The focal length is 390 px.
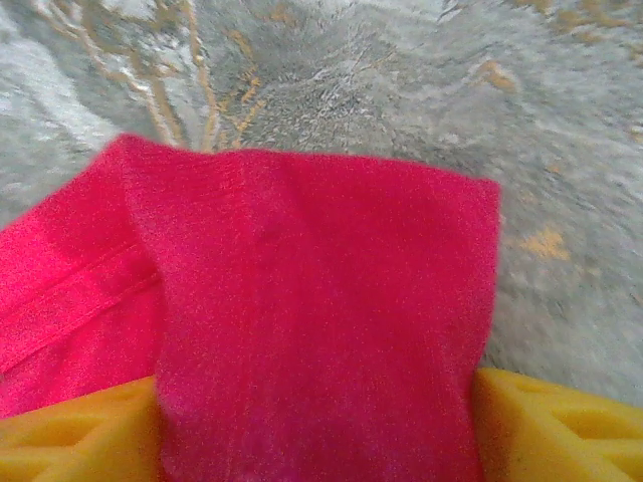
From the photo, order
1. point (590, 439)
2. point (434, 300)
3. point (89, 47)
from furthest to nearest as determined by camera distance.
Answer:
point (89, 47), point (434, 300), point (590, 439)

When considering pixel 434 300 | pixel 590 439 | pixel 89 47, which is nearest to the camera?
pixel 590 439

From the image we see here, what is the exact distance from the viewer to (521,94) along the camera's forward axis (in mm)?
86

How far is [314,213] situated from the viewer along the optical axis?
3.45 inches

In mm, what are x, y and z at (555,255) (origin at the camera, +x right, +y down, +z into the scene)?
(53, 3, 88)

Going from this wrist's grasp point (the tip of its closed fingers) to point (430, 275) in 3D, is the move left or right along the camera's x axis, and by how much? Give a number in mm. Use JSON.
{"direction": "right", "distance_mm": 22}

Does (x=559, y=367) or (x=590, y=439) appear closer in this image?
(x=590, y=439)

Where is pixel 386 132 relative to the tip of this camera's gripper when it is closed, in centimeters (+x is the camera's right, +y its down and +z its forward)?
(1.4, -6.1, 0.0)

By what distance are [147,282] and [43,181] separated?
51 millimetres

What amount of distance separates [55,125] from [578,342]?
15.1 centimetres

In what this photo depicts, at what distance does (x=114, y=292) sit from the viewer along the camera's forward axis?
10.1 cm

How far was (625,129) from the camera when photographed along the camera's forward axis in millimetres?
82

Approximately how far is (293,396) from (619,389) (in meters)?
0.074

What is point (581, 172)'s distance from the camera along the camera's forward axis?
0.279 feet

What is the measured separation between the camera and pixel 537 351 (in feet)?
0.300

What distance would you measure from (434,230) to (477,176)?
1.7 centimetres

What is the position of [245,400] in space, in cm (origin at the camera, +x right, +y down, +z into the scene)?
(-1.5, 3.1, 7.7)

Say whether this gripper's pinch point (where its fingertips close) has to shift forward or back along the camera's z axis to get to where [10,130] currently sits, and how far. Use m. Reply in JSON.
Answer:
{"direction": "forward", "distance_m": 0.024}

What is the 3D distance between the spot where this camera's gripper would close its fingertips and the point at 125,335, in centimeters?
5.3

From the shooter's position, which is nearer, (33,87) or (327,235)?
(327,235)

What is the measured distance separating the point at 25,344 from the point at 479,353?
0.367 ft

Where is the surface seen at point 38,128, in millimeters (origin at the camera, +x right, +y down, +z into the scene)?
(-84, -34, 115)

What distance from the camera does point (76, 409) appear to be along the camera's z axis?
0.074 metres

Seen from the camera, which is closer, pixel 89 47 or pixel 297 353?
pixel 297 353

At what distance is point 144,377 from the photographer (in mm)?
97

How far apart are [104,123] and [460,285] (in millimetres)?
104

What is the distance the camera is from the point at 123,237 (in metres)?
0.097
